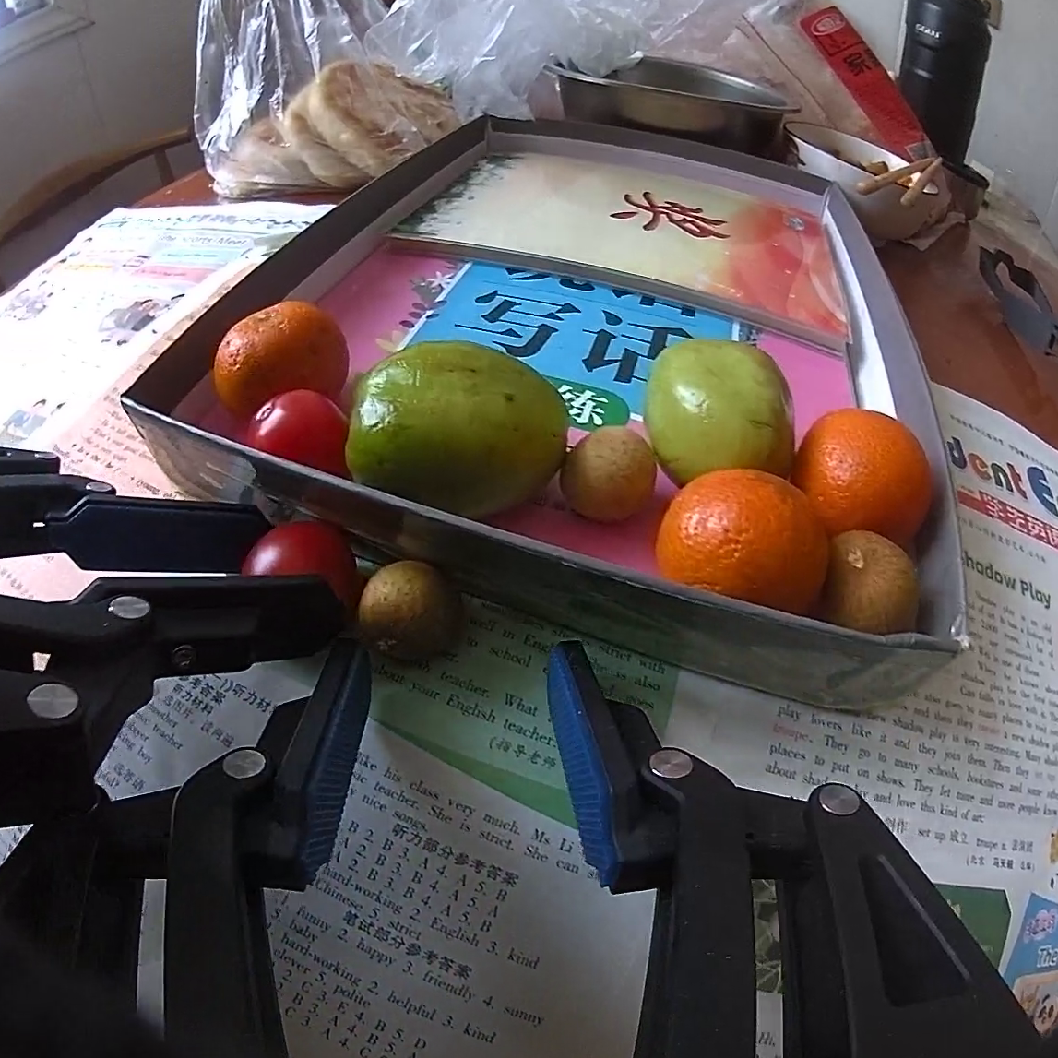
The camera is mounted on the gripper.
measured distance the grey cardboard tray near (567, 565) to the steel bowl near (670, 93) - 30.8 centimeters
the brown longan near (407, 608) real width - 2.4 centimeters
closer one (the grey cardboard tray near (567, 565), the steel bowl near (670, 93)) - the grey cardboard tray
depth at the red tomato near (297, 428) - 13.5 centimeters
